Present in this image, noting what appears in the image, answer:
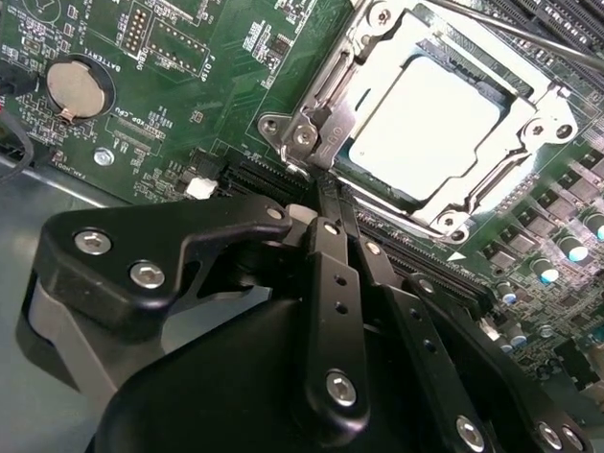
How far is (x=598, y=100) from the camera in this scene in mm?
133

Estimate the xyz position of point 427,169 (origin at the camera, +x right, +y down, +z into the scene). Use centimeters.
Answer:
(4.7, -2.2, 14.3)

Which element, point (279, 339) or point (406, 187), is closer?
point (279, 339)

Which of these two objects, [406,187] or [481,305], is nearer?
[406,187]

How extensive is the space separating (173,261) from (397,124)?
9.3cm

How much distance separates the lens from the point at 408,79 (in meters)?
0.125

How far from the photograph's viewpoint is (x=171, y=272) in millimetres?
73

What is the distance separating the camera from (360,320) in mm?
82

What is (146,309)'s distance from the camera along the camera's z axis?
0.214ft

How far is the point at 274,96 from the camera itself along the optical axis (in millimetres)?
138

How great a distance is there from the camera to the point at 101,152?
0.491 ft

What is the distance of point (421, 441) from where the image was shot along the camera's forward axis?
0.219ft

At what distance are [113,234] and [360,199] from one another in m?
0.104

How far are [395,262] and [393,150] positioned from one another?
0.058m

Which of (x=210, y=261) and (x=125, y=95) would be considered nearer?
(x=210, y=261)

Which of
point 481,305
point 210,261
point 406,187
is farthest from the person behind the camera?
point 481,305

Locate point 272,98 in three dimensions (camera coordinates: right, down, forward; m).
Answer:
(-0.011, -0.047, 0.138)

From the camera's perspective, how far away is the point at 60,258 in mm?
64

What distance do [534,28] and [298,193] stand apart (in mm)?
99

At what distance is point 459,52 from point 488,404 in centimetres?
10.6

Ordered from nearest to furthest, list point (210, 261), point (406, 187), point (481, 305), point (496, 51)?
point (210, 261)
point (496, 51)
point (406, 187)
point (481, 305)

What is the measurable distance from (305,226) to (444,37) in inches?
2.99

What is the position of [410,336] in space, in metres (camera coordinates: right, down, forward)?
(0.024, 0.024, 0.084)
